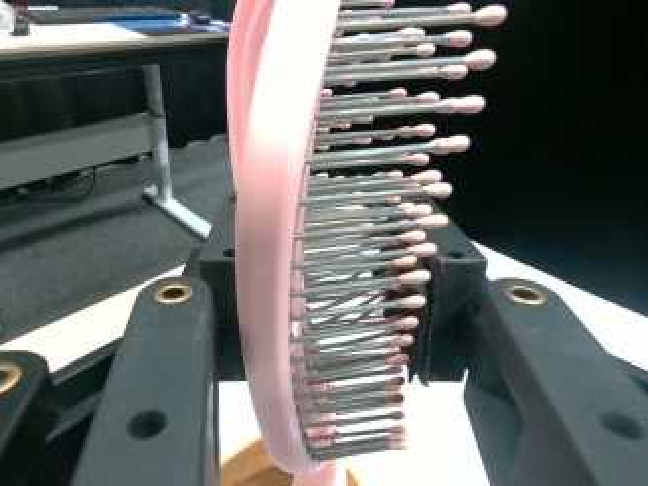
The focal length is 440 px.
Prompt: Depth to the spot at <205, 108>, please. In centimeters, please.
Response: 221.4 centimeters.

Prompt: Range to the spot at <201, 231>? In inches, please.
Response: 64.7 inches.

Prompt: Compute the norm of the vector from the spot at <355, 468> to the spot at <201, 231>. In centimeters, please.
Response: 146.0 centimeters.

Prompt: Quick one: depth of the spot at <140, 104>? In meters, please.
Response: 1.896 meters.

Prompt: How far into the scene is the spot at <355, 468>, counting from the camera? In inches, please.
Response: 10.9 inches.

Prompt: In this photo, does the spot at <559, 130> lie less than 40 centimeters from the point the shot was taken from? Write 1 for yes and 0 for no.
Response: 0

